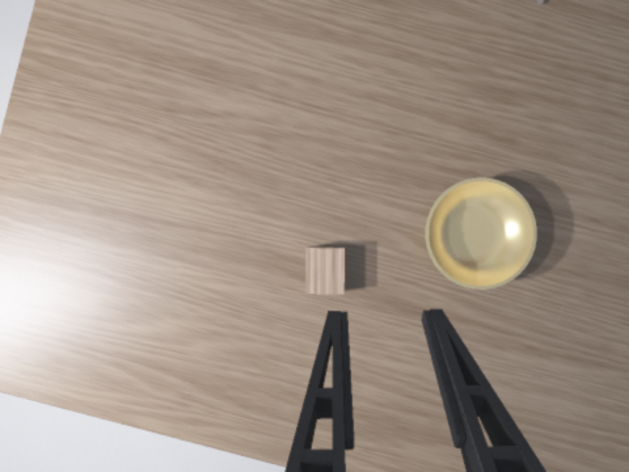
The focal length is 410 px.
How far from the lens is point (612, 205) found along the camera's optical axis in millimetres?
364

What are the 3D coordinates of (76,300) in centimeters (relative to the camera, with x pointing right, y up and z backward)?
(-21.7, -5.9, -38.7)

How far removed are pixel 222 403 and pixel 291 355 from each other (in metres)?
0.077

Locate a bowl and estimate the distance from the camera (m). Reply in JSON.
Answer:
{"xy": [481, 234], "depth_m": 0.366}

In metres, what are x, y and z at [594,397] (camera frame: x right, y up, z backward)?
(0.258, -0.149, -0.366)

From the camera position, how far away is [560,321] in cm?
36.7

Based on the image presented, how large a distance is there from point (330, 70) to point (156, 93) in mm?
161

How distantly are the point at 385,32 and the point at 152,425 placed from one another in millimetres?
419

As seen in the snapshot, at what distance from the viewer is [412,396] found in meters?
0.374

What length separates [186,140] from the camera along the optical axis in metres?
0.381

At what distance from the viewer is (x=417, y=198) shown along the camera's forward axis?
372mm

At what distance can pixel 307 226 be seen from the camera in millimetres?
377

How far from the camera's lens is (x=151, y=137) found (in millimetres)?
383

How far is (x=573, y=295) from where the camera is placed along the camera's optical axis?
36.6cm

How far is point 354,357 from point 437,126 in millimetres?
225

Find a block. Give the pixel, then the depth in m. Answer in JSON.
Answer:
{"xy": [325, 270], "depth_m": 0.356}
